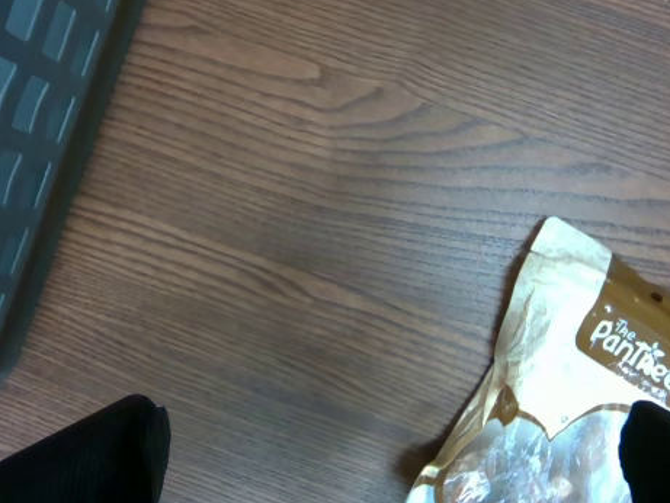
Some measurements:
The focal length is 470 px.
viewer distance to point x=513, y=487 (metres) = 0.24
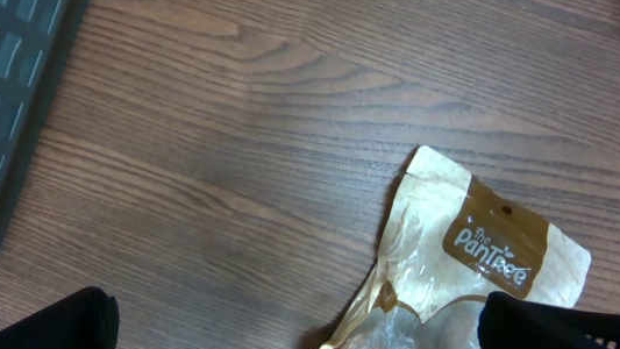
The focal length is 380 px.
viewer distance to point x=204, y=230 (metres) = 0.28
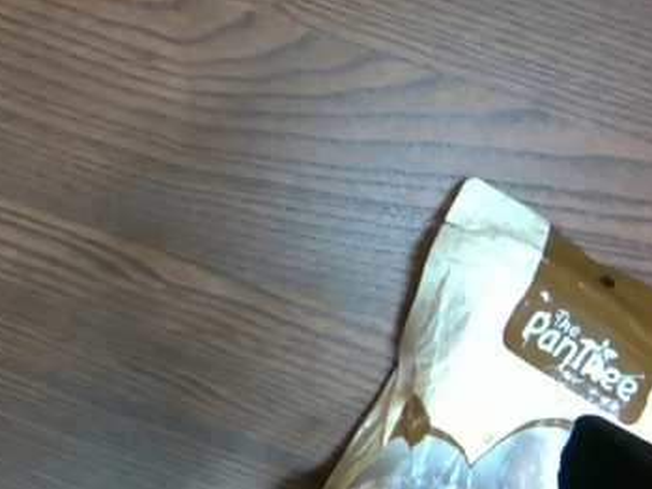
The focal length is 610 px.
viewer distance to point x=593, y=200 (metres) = 0.30
